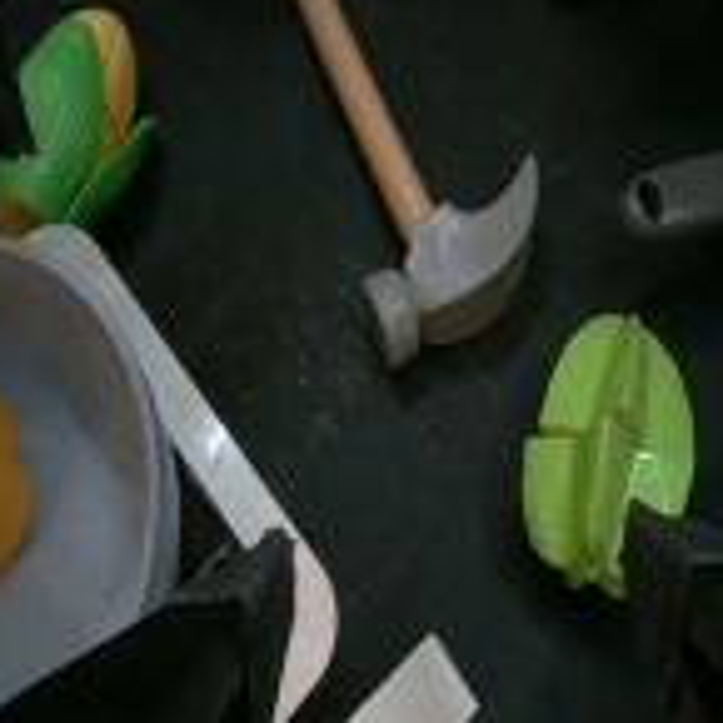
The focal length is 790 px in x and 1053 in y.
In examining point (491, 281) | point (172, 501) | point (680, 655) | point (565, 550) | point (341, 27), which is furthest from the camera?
point (341, 27)

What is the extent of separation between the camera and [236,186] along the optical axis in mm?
317

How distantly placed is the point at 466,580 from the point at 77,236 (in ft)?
0.51

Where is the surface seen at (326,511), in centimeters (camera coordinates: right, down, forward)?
(-1.2, 3.9, 26.9)

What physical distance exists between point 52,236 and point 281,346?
81 millimetres

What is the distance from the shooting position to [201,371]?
0.956 feet

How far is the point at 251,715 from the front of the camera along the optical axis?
12.0cm

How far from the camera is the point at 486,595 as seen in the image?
256 millimetres

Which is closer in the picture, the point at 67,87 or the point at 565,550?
the point at 565,550

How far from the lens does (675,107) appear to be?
12.42 inches

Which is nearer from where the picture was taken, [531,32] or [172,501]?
[172,501]

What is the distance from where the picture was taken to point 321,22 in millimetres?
326

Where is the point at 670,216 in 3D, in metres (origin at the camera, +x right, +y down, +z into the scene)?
(0.105, -0.037, 0.262)

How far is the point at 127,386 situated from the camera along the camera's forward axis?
204 mm

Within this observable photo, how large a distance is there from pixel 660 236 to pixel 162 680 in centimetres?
22.1

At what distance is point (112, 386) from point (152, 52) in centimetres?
16.4

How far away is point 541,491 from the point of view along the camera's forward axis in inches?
9.33

